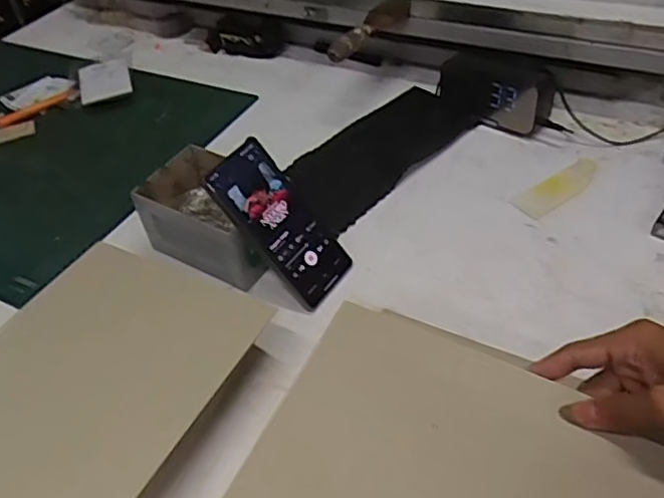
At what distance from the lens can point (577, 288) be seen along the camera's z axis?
56.3 centimetres

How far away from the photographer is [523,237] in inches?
24.64

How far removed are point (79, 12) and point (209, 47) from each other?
41.2 centimetres

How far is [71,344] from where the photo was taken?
49.7 centimetres

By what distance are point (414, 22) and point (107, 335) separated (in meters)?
0.58

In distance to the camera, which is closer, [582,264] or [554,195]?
[582,264]

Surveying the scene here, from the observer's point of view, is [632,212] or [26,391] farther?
[632,212]

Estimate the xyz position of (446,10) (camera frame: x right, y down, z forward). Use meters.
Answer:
(0.151, -0.314, 0.789)

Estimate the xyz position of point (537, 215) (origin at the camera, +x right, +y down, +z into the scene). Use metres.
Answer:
(0.222, -0.036, 0.648)

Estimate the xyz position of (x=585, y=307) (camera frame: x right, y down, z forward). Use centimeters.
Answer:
(23.0, 5.3, 54.5)

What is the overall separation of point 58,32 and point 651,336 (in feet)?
3.90

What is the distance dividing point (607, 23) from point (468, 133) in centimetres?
19.6

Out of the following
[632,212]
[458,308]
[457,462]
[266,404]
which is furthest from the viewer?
[632,212]

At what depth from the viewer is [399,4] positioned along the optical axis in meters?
0.83

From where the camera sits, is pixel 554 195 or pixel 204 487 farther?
pixel 554 195

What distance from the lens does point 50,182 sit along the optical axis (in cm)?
77.4

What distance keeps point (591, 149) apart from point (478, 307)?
28.7 centimetres

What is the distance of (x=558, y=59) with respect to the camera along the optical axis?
75.1cm

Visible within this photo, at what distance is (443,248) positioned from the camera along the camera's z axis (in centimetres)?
62.4

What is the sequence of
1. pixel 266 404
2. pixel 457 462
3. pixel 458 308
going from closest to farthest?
pixel 457 462 → pixel 266 404 → pixel 458 308

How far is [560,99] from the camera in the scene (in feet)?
2.53

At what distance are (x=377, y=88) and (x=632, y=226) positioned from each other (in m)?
0.42

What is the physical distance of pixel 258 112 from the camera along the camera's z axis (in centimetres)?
88.5
